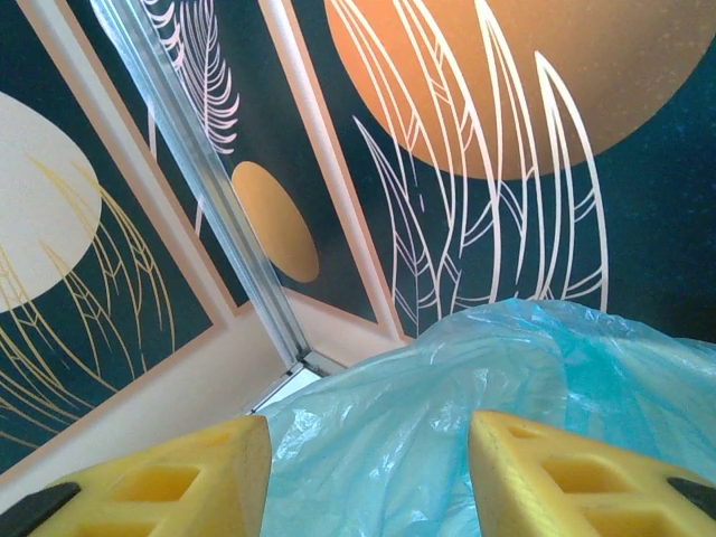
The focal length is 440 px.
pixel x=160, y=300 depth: 60.0 cm
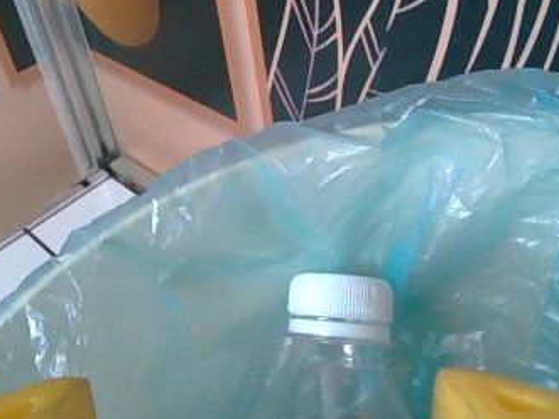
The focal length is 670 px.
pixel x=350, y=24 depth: 37.6 cm
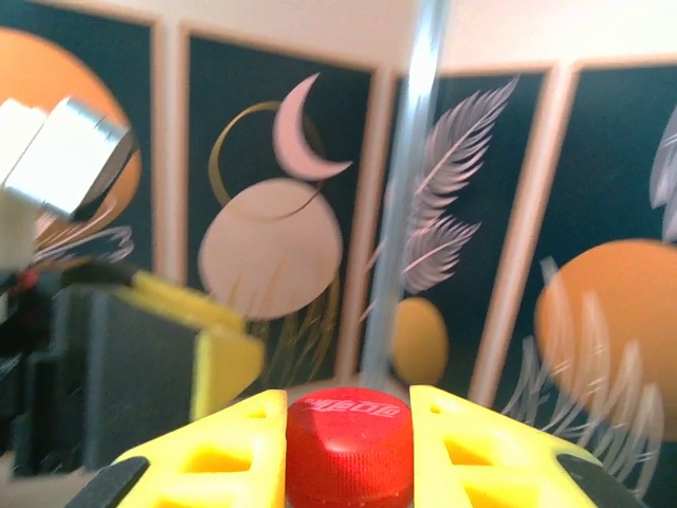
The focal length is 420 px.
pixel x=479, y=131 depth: 65.8 cm
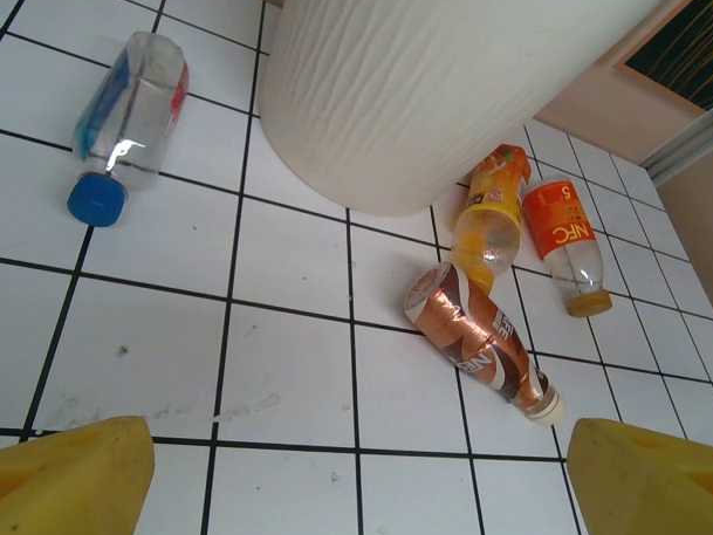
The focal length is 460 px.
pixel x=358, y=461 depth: 32.0 cm
